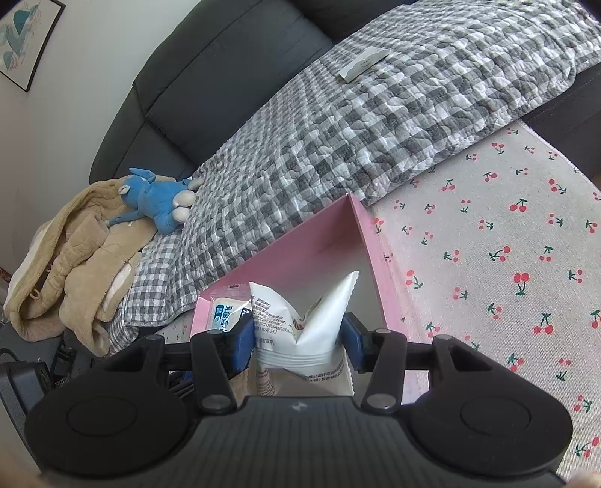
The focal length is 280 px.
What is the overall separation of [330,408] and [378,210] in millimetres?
255

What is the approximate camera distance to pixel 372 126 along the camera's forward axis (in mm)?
265

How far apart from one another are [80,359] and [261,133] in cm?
118.4

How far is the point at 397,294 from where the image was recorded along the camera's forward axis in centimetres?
21.8

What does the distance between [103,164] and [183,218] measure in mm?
660

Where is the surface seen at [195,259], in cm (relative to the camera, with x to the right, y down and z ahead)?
(-17.1, 0.7, 44.6)

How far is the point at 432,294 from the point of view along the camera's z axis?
0.20m

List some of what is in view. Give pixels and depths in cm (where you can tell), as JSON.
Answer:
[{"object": "bread snack", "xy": [227, 314]}, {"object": "pink box", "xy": [376, 263], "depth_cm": 20.7}]

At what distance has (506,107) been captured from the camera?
0.626 ft

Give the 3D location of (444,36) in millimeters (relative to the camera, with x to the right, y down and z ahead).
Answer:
(179, -268, 226)

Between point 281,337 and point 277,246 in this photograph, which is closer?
point 281,337

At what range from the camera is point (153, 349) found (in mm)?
79

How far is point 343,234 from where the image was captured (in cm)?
29.0

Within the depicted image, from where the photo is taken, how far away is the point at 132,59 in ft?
2.42

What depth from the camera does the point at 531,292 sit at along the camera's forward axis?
138mm

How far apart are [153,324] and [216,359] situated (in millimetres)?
546

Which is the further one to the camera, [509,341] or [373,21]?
[373,21]

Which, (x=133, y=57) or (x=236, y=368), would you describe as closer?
(x=236, y=368)
